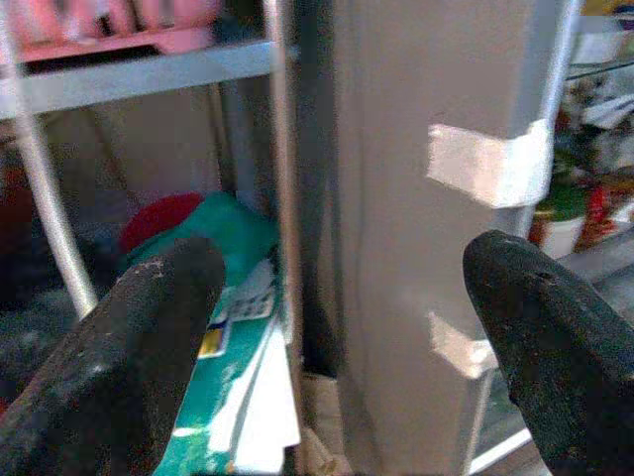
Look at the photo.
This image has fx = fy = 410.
farther from camera: the surface at <586, 286> than the surface at <36, 331>?
Answer:
no
So how far away from us is the surface at <22, 136> in this picture in centimeters? Leave out the unit.
Answer:
18.9
Tell me the distance between the camera and the surface at <14, 297>. Give it in centimeters. Leave out the unit.
Answer:
35.8
The surface at <324, 245> and the surface at <505, 347>: which one is nearer to the camera?
Answer:
surface at <505, 347>
How far off is the surface at <532, 403> from whoever took this picture in centimeters? Leave out the unit.
Answer:
7.0
Estimate the distance that separates the surface at <586, 286> and the surface at <532, 403>. Give it in centimeters. Leave out the unit.
Answer:
2.3
